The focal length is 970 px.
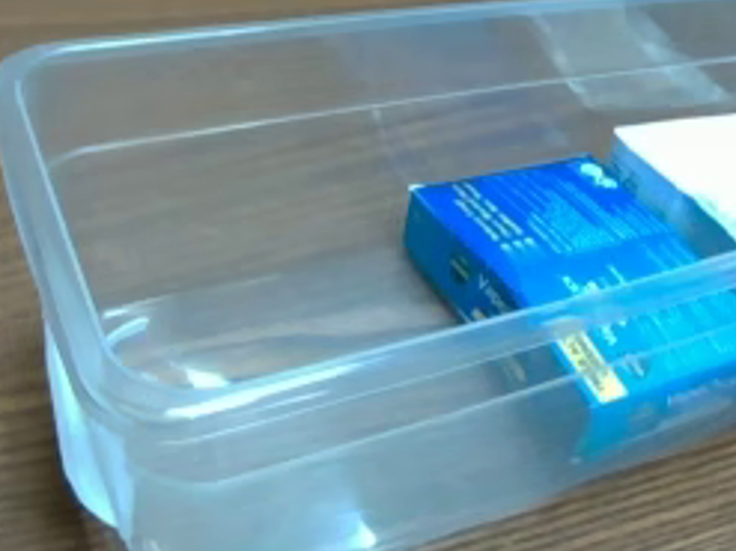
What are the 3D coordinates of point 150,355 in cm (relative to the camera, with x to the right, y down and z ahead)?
(-6.9, 2.5, 31.8)

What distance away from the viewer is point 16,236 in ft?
1.146

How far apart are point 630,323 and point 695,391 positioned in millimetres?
29

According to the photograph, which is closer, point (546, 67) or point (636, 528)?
point (636, 528)

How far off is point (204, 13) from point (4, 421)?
0.844 feet

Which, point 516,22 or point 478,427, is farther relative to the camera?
point 516,22

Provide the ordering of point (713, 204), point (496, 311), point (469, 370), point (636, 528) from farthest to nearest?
1. point (713, 204)
2. point (496, 311)
3. point (636, 528)
4. point (469, 370)

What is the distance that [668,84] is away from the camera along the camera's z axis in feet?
1.214

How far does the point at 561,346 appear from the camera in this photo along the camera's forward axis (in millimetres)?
282

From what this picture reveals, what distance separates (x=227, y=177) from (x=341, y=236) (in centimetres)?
5.9

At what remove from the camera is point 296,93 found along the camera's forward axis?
0.302 meters

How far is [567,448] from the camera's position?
0.912 feet

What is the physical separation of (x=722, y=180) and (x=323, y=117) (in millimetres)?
152

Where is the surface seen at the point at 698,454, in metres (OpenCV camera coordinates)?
(0.109, 0.058, 0.317)

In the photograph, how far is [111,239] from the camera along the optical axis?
1.010 feet

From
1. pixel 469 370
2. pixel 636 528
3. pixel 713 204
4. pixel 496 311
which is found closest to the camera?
pixel 469 370

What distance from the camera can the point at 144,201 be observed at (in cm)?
30.2

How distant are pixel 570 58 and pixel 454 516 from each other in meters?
0.166

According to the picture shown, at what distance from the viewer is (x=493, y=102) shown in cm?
34.1

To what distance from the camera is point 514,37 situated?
0.324m

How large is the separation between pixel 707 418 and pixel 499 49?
141 mm

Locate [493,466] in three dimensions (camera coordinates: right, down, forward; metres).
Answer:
(0.034, 0.051, 0.264)

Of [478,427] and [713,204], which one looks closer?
[478,427]
